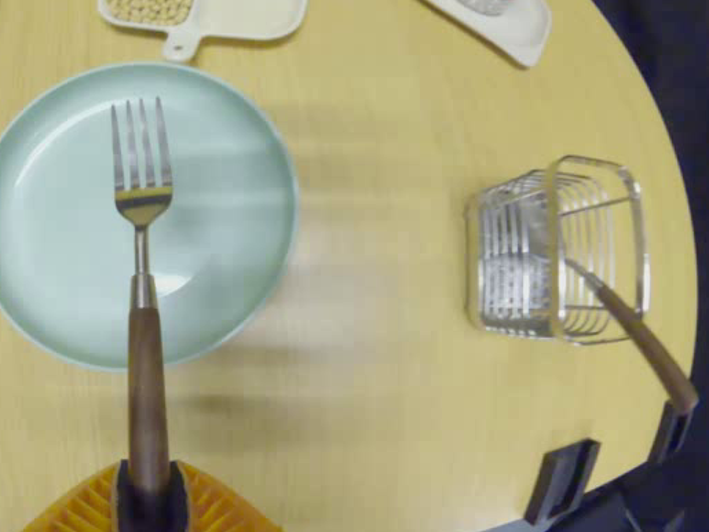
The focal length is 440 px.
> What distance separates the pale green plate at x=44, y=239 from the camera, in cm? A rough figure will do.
That's 23 centimetres.
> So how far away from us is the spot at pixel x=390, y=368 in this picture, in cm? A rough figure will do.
Estimated at 29 centimetres.
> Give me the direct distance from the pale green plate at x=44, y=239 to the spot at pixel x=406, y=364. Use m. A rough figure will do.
That's roughly 0.26 metres.
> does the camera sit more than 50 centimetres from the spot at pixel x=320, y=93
No
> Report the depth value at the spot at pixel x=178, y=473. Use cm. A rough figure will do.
12 centimetres or so.
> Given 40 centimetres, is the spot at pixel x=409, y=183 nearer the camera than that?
Yes
